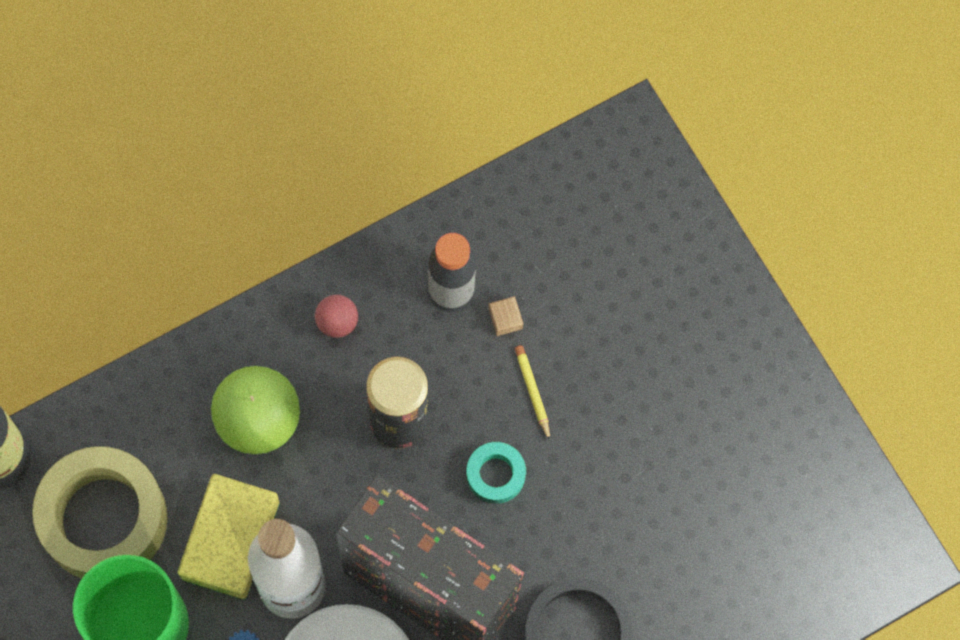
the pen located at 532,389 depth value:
212cm
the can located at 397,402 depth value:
198cm
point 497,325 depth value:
212cm
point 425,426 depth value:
210cm
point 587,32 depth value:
294cm
